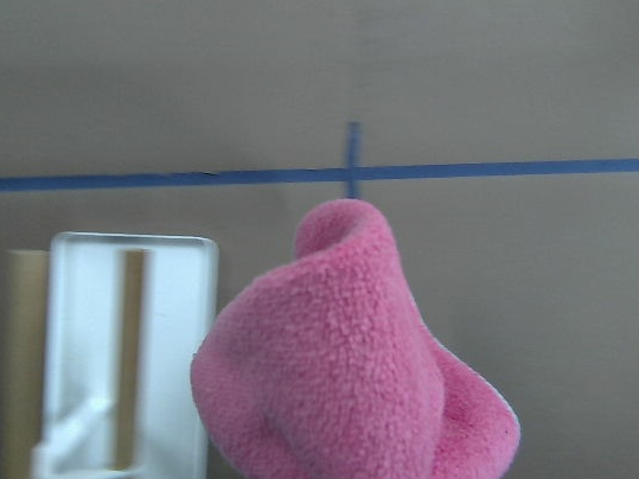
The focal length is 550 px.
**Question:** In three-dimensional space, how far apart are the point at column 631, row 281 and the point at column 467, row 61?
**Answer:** From the point at column 631, row 281 to the point at column 467, row 61 it is 8.4 inches.

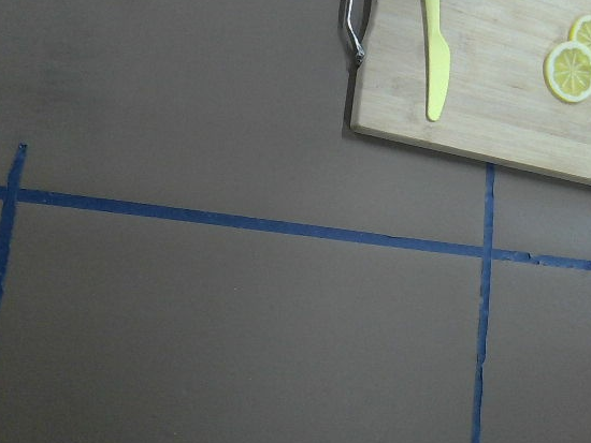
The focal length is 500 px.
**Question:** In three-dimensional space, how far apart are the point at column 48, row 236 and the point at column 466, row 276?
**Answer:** From the point at column 48, row 236 to the point at column 466, row 276 it is 13.8 inches.

